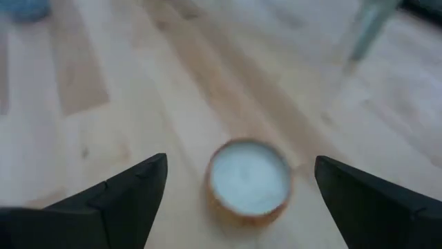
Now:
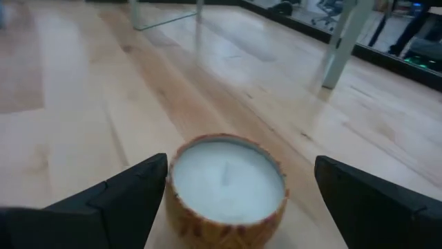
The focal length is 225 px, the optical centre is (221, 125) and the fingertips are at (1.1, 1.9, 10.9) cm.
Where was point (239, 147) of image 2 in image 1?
[261, 149]
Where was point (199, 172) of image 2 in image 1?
[231, 170]
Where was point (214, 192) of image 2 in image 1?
[241, 186]
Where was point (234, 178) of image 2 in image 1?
[254, 175]
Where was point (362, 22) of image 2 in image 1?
out of view
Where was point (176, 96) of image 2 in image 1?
[212, 81]
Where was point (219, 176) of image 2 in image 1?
[245, 174]
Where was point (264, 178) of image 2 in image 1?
[276, 175]
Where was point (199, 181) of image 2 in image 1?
[231, 177]
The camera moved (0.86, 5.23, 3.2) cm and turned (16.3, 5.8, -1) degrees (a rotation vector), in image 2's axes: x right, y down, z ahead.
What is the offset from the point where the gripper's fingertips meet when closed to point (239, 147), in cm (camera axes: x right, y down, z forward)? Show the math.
Same point in image 1: (261, 149)
Lens distortion: small
Without the rotation = (261, 149) rotated by (-16.3, -5.8, 1) degrees = (239, 217)
Shift in y = 217 - 147 = 70 px
Pixels from centre = 217 - 125 = 92 px
Depth = (focal length * move down - pixels from centre * move ahead) / shift = (225 * 5.23 - 92 * 3.2) / 70 = (1176.75 - 294.4) / 70 = 882.35 / 70 = 12.6 cm
Right of the camera = (x - centre x) * depth / focal length = (239 - 221) * 12.6 / 225 = 1.0 cm
Down from the camera = (y - centre y) * depth / focal length = (147 - 125) * 12.6 / 225 = 1.2 cm
From the fingertips = (right, down, depth) - fingertips = (1.0, 1.2, 12.6) - (1.1, 1.9, 10.9) = (-0.1, -0.7, 1.7) cm
Between the fingers? no
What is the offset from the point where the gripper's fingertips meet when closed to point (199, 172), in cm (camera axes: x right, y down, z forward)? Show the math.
Same point in image 1: (231, 170)
Lens distortion: small
Without the rotation = (231, 170) rotated by (-16.3, -5.8, 1) degrees = (206, 243)
Shift in y = 243 - 172 = 71 px
Pixels from centre = 243 - 125 = 118 px
Depth = (focal length * move down - pixels from centre * move ahead) / shift = (225 * 5.23 - 118 * 3.2) / 71 = (1176.75 - 377.6) / 71 = 799.15 / 71 = 11.3 cm
Right of the camera = (x - centre x) * depth / focal length = (199 - 221) * 11.3 / 225 = -1.1 cm
Down from the camera = (y - centre y) * depth / focal length = (172 - 125) * 11.3 / 225 = 2.4 cm
From the fingertips = (right, down, depth) - fingertips = (-1.1, 2.4, 11.3) - (1.1, 1.9, 10.9) = (-2.2, 0.5, 0.4) cm
Between the fingers? maybe
